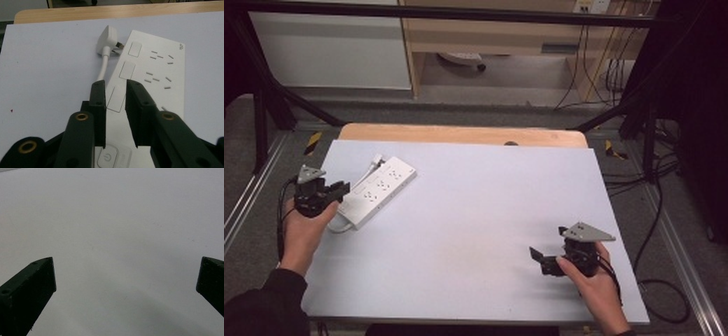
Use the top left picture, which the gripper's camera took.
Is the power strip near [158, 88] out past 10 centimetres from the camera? Yes
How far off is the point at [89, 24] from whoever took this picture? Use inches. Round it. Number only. 11
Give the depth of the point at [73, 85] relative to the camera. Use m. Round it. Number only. 0.19
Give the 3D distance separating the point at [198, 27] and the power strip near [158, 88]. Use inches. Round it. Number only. 9
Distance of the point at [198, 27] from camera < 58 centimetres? Yes
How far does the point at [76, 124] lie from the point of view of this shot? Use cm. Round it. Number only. 6
